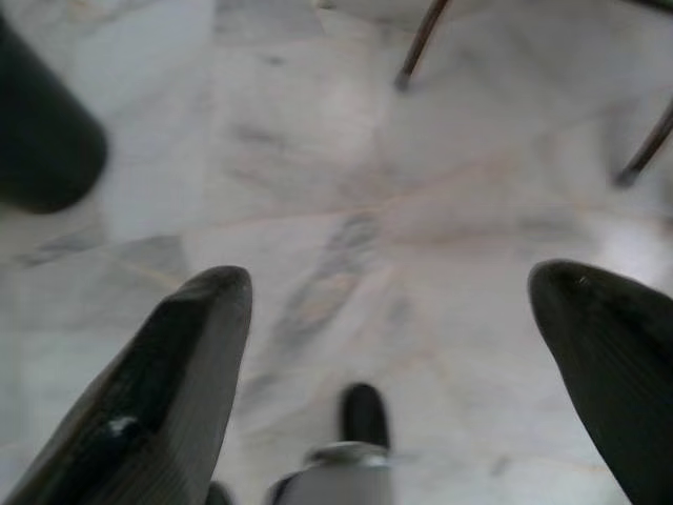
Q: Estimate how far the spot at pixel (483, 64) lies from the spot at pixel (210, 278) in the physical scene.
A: 92.4 centimeters
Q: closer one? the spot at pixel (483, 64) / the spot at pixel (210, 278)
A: the spot at pixel (210, 278)
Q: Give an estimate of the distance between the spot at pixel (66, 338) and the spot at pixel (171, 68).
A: 57.4 centimeters
